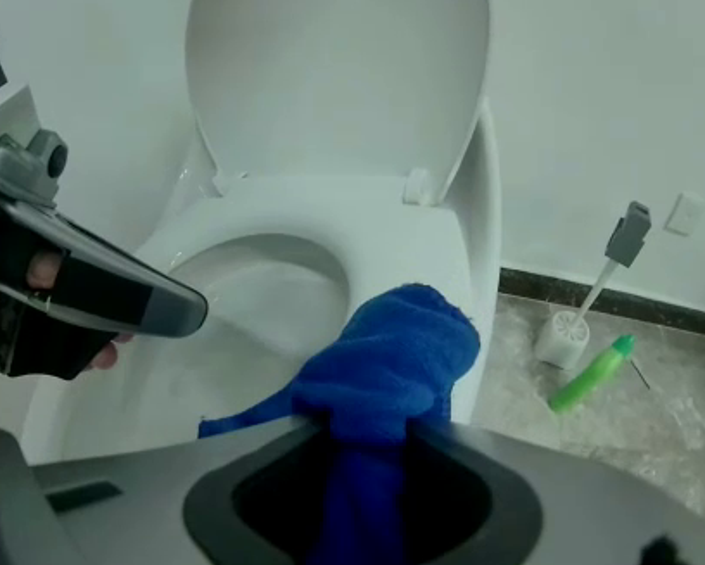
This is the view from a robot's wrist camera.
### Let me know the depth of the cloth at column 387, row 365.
about 9.4 cm

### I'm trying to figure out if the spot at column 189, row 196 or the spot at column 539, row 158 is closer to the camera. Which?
the spot at column 189, row 196

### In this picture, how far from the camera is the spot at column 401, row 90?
about 21.3 cm

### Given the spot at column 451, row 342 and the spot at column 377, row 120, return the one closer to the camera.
the spot at column 451, row 342

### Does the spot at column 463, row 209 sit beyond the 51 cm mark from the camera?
no

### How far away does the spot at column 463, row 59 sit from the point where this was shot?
about 16.9 cm

